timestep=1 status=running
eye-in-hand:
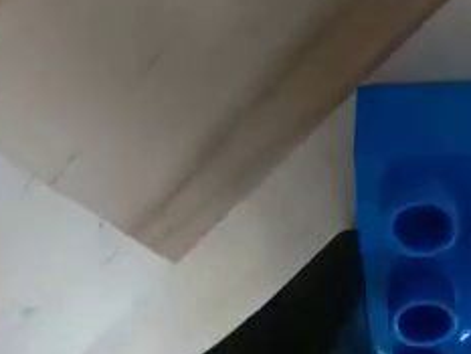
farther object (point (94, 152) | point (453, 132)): Point (94, 152).
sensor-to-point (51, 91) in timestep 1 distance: 9.4 centimetres.
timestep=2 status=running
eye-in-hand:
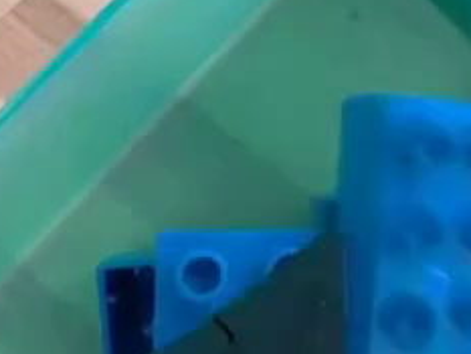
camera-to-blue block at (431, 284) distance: 11.3 centimetres.
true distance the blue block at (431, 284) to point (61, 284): 9.7 centimetres.
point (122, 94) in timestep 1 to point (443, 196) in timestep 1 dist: 4.4 centimetres.
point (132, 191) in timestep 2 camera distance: 17.3 centimetres.
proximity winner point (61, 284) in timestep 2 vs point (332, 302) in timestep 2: Point (332, 302) in timestep 2.
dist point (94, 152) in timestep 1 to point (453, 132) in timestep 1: 4.8 centimetres.
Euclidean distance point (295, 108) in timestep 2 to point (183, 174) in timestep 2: 3.3 centimetres.
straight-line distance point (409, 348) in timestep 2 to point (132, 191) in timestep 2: 8.6 centimetres.
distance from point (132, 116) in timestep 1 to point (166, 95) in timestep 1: 0.6 centimetres.
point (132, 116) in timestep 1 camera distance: 9.2 centimetres.
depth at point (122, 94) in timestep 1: 9.1 centimetres.
